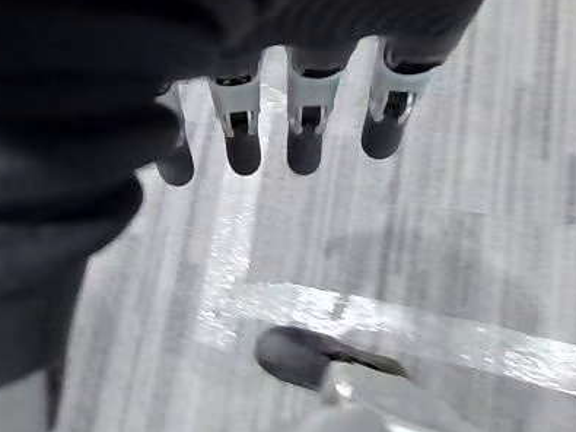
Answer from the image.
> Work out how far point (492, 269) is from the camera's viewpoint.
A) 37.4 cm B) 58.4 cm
B
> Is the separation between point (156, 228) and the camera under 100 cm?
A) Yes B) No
A
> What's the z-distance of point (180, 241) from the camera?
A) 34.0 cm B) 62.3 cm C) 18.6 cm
B
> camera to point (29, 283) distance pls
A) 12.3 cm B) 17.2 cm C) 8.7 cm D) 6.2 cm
D
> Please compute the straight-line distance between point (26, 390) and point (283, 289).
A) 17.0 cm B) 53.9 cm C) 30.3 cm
B
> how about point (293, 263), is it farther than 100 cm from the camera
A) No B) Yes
A
